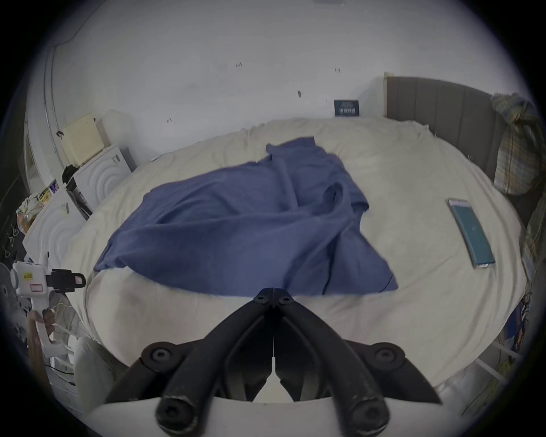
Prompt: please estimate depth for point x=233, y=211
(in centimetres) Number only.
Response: 28.2

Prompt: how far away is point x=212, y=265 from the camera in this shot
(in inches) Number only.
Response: 8.1

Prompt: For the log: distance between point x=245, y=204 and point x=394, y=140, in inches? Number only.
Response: 21.2

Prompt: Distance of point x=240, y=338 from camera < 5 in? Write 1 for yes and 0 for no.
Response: 1

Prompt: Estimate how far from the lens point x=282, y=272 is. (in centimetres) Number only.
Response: 17.2

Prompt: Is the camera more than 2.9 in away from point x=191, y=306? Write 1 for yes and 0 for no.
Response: 1

